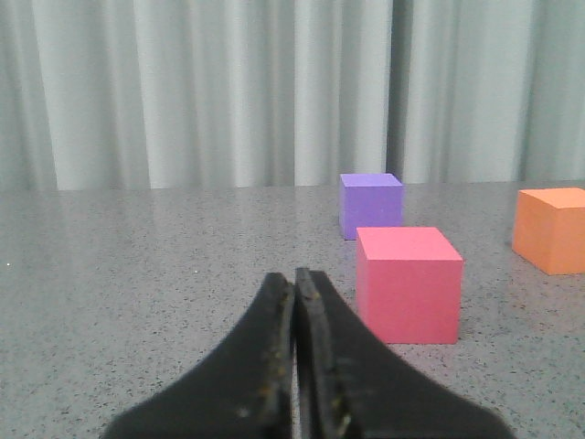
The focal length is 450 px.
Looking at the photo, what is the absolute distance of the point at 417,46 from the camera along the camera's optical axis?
2.211ft

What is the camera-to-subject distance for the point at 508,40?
2.201 feet

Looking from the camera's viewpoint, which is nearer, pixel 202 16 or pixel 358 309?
pixel 358 309

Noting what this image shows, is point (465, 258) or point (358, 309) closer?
point (358, 309)

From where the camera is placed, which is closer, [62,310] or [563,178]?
[62,310]

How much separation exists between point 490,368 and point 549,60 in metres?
0.605

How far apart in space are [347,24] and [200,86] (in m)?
0.247

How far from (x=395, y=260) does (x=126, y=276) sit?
0.250 metres

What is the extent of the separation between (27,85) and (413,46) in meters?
0.590

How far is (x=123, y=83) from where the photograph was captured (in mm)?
705

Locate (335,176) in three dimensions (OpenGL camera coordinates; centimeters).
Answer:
(7.1, 3.7, -75.0)

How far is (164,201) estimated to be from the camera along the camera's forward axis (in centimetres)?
64.9

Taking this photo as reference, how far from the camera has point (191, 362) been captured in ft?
0.961

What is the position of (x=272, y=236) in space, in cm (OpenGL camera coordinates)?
(-2.3, -4.2, -50.2)

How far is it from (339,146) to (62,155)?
43.5 centimetres

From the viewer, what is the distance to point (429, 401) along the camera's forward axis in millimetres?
62

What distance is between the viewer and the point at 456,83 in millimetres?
717

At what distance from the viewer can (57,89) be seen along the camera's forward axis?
67.2 cm

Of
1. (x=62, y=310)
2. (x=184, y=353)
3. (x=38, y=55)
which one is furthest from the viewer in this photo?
(x=38, y=55)

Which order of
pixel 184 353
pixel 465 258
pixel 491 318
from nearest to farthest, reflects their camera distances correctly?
1. pixel 184 353
2. pixel 491 318
3. pixel 465 258

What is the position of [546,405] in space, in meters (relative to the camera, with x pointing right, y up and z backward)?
(0.136, -0.111, -0.243)

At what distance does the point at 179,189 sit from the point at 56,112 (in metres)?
0.213

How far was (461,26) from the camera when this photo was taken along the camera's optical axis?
0.692 meters
